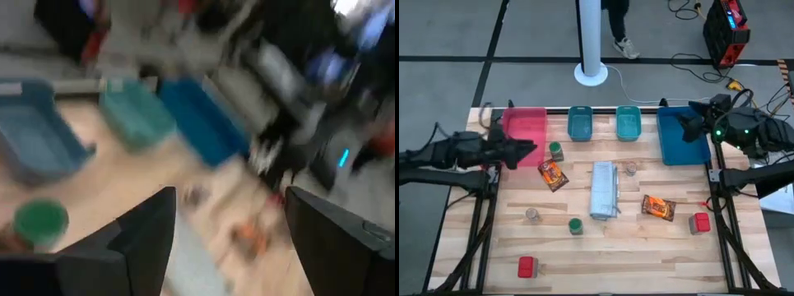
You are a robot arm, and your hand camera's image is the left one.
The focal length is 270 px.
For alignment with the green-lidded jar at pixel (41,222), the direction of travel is left.
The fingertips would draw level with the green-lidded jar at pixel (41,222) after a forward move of 9.9 centimetres.
